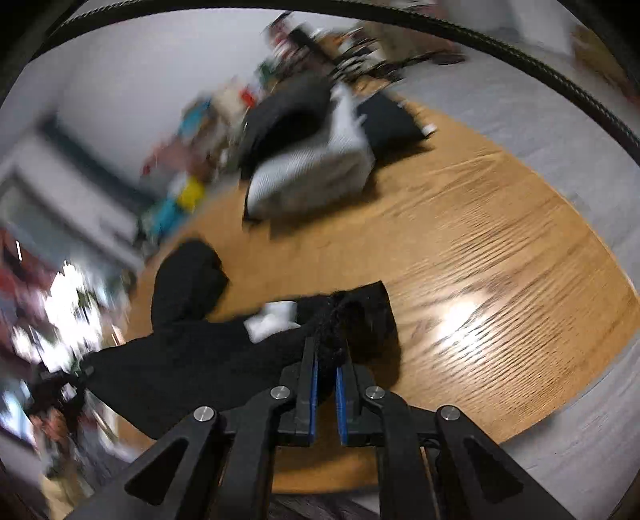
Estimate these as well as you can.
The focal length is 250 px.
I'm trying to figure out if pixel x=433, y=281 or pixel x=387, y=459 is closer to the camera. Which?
pixel x=387, y=459

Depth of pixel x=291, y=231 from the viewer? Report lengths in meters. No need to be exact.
about 0.38 m

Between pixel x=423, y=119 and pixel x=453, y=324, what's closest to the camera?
pixel x=453, y=324

